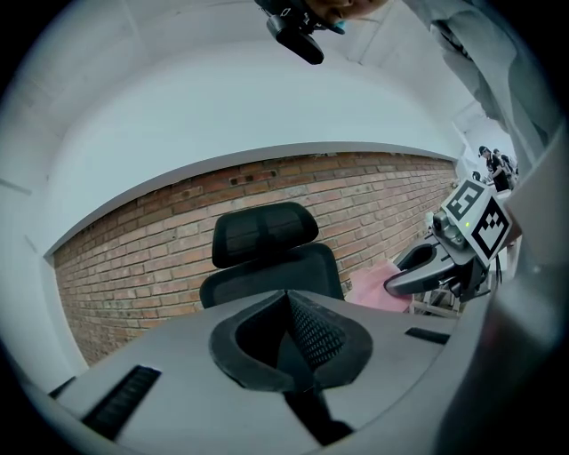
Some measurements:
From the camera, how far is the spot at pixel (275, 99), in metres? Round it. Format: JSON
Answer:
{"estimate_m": 0.65}
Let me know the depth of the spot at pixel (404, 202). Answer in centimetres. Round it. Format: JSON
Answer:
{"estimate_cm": 92}
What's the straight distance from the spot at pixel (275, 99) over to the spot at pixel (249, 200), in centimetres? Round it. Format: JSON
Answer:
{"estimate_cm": 66}
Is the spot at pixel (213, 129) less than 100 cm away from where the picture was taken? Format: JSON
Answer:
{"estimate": true}
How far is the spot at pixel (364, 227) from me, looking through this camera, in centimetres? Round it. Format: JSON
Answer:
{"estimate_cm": 79}
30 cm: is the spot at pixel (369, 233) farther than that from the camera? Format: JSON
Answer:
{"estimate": true}
